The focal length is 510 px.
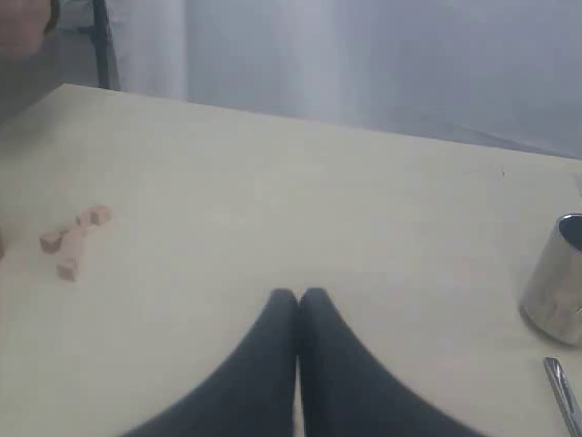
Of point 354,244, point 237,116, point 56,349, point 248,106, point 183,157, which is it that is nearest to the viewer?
point 56,349

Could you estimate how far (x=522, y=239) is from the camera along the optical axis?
48.6 centimetres

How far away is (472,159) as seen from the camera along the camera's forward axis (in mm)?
623

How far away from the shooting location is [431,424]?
64 millimetres

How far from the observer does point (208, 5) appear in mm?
701

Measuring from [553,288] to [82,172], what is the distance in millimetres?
417

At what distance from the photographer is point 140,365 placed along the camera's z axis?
1.041 feet

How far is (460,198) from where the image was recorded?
537 mm

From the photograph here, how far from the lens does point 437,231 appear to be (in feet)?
1.569

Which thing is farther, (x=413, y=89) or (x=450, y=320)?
(x=413, y=89)

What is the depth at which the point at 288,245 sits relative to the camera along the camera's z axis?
17.12 inches

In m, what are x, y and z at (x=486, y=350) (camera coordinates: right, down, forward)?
(0.135, 0.091, 0.356)

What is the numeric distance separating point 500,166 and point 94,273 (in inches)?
18.65

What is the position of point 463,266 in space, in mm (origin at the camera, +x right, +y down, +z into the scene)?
(147, 41, 437)

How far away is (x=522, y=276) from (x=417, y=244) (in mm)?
90

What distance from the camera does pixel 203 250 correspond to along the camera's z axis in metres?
0.416

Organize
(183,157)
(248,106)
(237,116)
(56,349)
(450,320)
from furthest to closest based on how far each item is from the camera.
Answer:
(248,106), (237,116), (183,157), (450,320), (56,349)

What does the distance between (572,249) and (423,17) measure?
22.49 inches

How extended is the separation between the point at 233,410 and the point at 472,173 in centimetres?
57.3

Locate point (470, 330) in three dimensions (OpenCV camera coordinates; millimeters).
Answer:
(129, 80, 370)

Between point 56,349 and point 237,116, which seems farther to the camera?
point 237,116

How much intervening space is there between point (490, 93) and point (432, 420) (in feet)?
3.017
